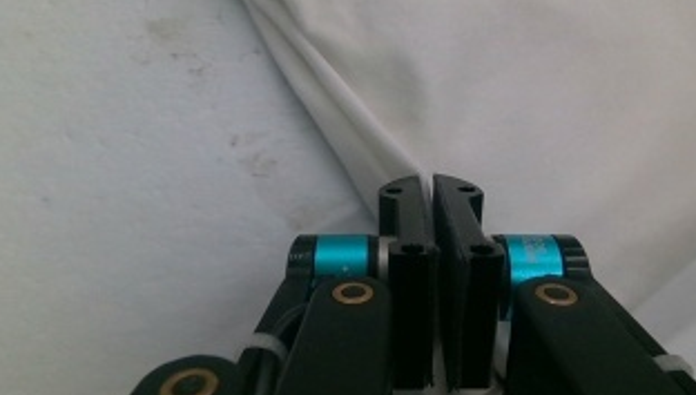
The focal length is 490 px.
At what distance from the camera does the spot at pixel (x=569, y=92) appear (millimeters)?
~139 mm.
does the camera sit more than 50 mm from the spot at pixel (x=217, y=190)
Yes.
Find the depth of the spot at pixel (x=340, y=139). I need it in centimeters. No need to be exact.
~11 cm.
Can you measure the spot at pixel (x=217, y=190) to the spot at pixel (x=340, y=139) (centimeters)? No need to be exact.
~3 cm.
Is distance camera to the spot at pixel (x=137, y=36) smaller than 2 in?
No.
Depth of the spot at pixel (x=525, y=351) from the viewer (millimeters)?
~68 mm.
